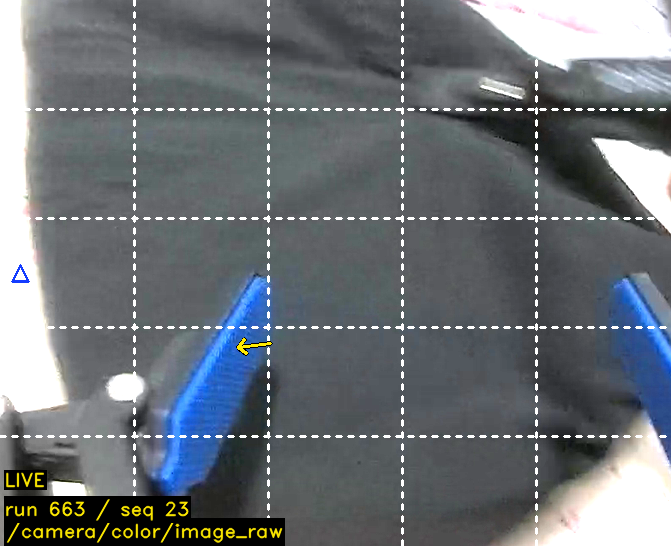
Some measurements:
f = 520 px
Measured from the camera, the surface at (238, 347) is 10.8 cm away.
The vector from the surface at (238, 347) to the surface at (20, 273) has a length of 19.0 cm.
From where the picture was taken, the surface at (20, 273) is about 23.3 cm away.
